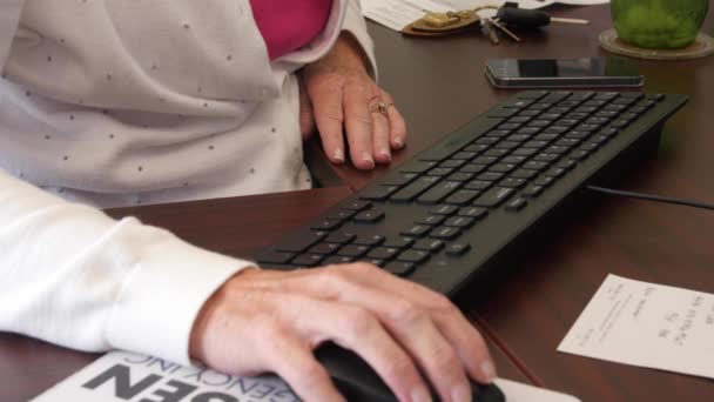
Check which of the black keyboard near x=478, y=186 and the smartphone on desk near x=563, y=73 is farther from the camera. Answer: the smartphone on desk
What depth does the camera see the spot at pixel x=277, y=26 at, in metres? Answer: 1.214 m
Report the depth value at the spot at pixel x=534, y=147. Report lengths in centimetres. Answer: 101.6 cm
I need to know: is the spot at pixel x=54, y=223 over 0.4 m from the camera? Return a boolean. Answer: true
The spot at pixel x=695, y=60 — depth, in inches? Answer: 52.9 in
